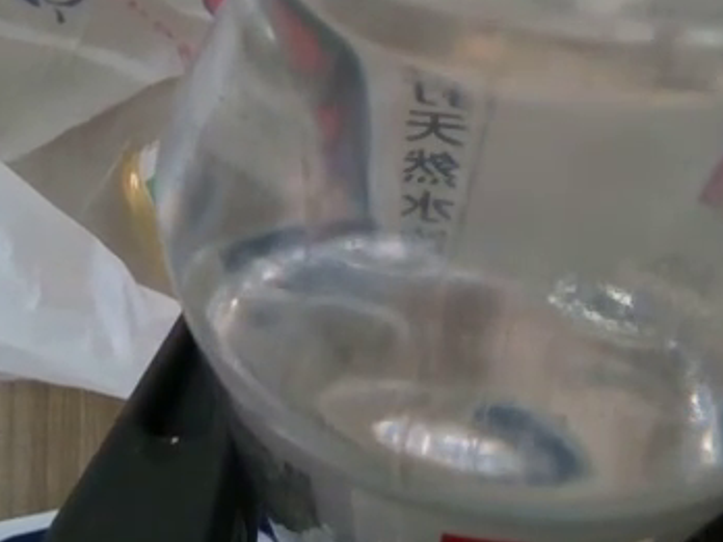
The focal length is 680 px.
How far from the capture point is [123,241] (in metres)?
0.252

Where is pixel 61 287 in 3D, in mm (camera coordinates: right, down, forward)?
(-62, 3, 143)

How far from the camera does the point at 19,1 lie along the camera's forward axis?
25.5 cm

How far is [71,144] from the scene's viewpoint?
0.822ft

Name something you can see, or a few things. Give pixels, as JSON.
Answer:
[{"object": "water bottle", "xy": [528, 306]}]

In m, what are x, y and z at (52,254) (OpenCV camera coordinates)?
(-0.064, -0.004, 0.143)

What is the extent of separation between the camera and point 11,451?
7.68 inches

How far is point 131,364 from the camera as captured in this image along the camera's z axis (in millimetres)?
156

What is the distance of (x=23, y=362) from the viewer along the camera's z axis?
5.80 inches

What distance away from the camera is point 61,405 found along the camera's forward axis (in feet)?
0.696

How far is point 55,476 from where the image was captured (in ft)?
0.663
